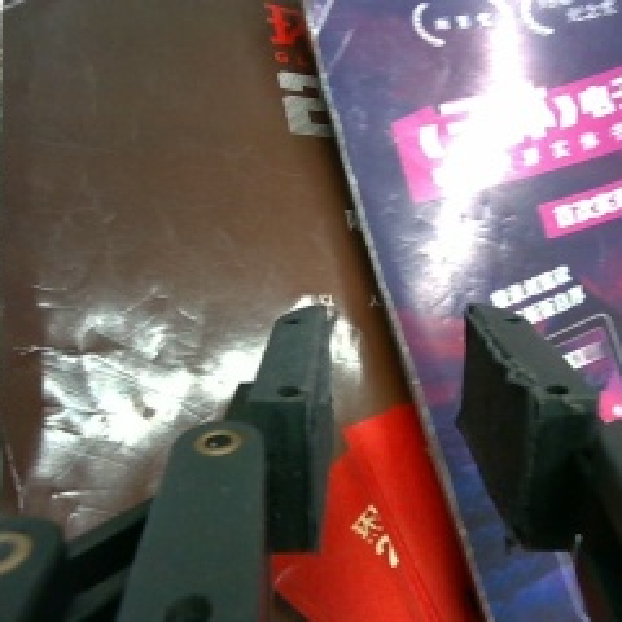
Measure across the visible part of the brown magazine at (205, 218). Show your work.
Actual size ≈ 8.3 cm
Opposite edges: (0, 284), (338, 176)
Size in the image = √((338 − 0)² + (284 − 176)²) = 355 px
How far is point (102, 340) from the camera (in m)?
0.107
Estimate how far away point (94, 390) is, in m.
0.102
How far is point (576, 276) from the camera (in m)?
0.144
